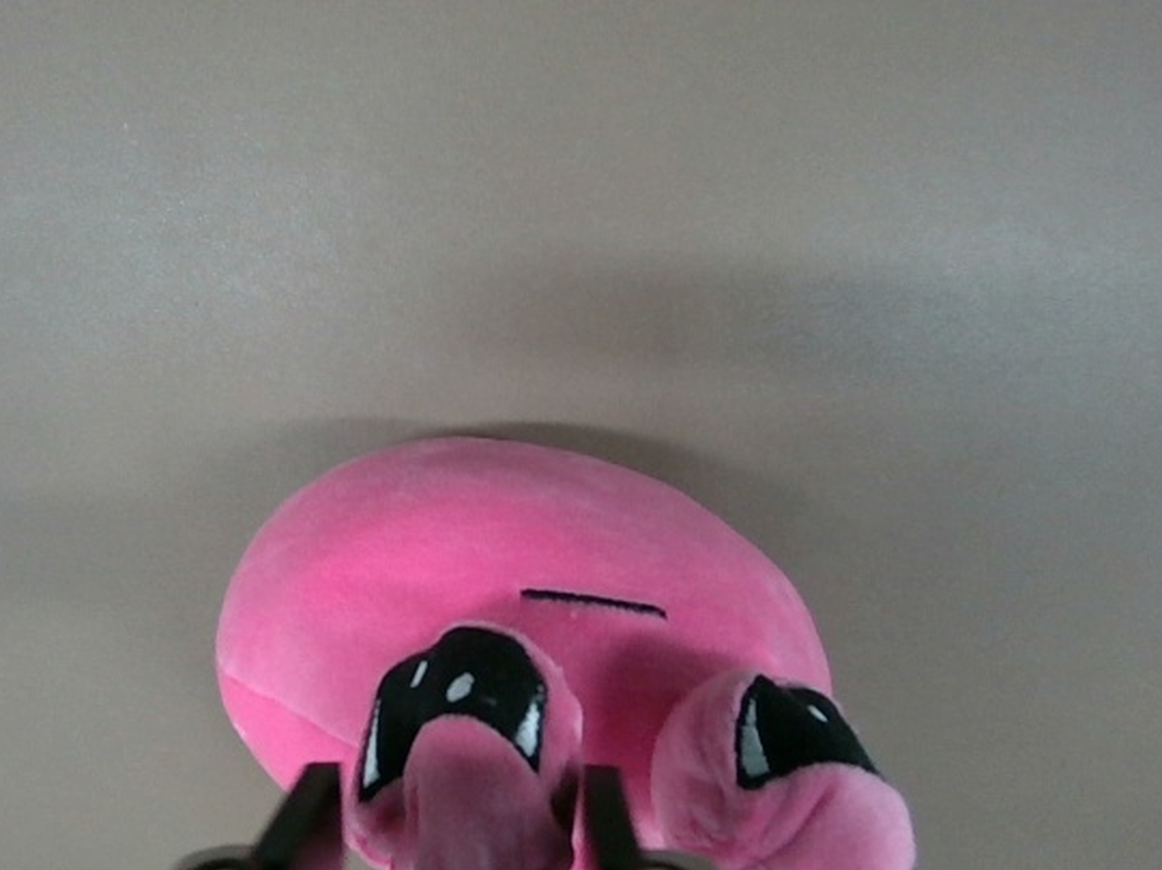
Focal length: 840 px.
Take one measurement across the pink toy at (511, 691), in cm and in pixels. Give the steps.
True size: about 16.4 cm
Edge pixels: (234, 723), (823, 657)
Size in the image = sqrt((823 - 234)^2 + (723 - 657)^2) = 593 px
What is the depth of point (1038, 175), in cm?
28.7
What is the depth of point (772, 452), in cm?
31.2
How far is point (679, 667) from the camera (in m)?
0.187
